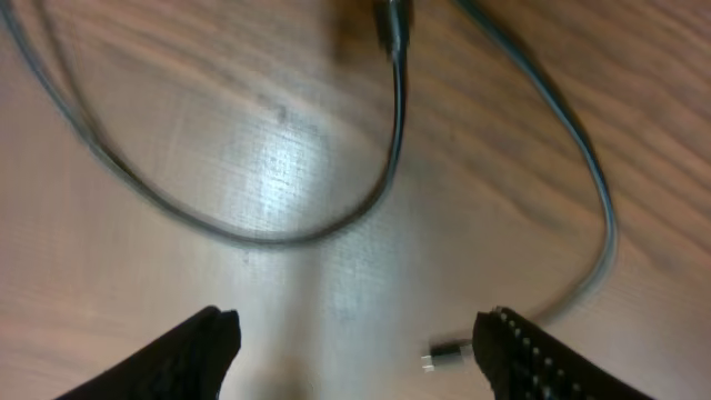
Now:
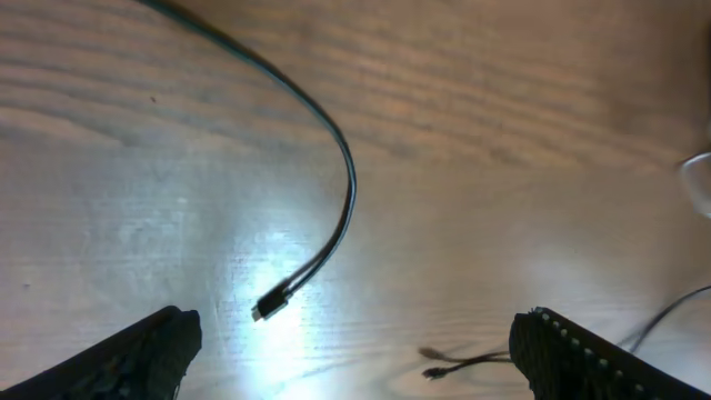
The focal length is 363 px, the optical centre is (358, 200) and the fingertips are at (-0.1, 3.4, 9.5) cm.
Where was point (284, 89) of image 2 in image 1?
[589, 166]
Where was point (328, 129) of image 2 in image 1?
[606, 217]
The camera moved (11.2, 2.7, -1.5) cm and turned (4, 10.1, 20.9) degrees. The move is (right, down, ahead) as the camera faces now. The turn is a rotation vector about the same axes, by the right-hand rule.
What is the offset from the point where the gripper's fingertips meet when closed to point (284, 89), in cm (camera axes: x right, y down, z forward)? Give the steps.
Same point in image 1: (589, 166)
Lens distortion: small
Corrected for the turn = (589, 166) rotated by (-4, -10.1, -20.9) degrees = (487, 131)
Shift in x = 487 − 284 = 203 px
Pixels from centre = 487 − 358 = 129 px
Depth = (focal length × move right − pixels from centre × move ahead) / shift = (363 × 11.2 − 129 × (-1.5)) / 203 = (4065.6 − (-193.5)) / 203 = 4259.1 / 203 = 21.0 cm
Right of the camera = (x − centre x) × depth / focal length = (284 − 358) × 21.0 / 363 = -4.3 cm
Down from the camera = (y − centre y) × depth / focal length = (89 − 200) × 21.0 / 363 = -6.4 cm
From the fingertips = (right, down, depth) − fingertips = (-4.3, -6.4, 21.0) − (-0.1, 3.4, 9.5) = (-4.2, -9.8, 11.5) cm
Would closing now pinch that exact spot? no
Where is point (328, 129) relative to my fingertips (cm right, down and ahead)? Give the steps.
Same point in image 1: (606, 217)
Lens distortion: small
Corrected for the turn = (606, 217) rotated by (-4, -10.1, -20.9) degrees = (517, 169)
Shift in x = 517 − 328 = 189 px
Pixels from centre = 517 − 358 = 159 px
Depth = (focal length × move right − pixels from centre × move ahead) / shift = (363 × 11.2 − 159 × (-1.5)) / 189 = (4065.6 − (-238.5)) / 189 = 4304.1 / 189 = 22.8 cm
Right of the camera = (x − centre x) × depth / focal length = (328 − 358) × 22.8 / 363 = -1.9 cm
Down from the camera = (y − centre y) × depth / focal length = (129 − 200) × 22.8 / 363 = -4.5 cm
From the fingertips = (right, down, depth) − fingertips = (-1.9, -4.5, 22.8) − (-0.1, 3.4, 9.5) = (-1.8, -7.9, 13.3) cm
Would closing now pinch that exact spot? no
